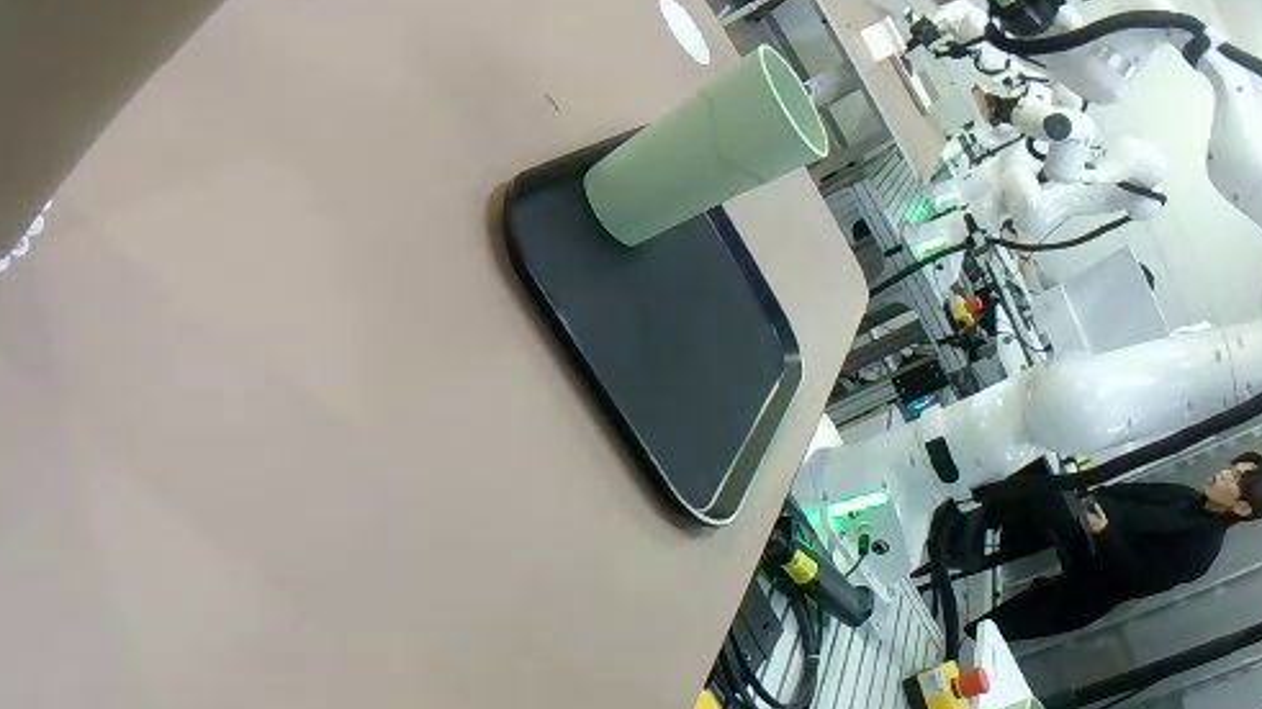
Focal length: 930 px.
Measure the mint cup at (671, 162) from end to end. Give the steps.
True size ≈ 17.1 cm
Opposite edges: (589, 203), (808, 94)
Apparent size = √((808 − 589)² + (203 − 94)²) = 245 px
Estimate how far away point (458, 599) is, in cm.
39.5
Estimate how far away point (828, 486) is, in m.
1.146
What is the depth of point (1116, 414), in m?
0.989
